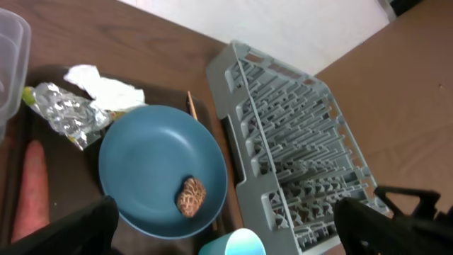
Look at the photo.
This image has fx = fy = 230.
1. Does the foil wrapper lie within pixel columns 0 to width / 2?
Yes
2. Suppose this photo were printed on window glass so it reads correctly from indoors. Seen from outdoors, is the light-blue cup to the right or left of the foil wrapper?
Left
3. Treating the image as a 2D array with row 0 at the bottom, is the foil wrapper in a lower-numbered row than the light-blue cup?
No
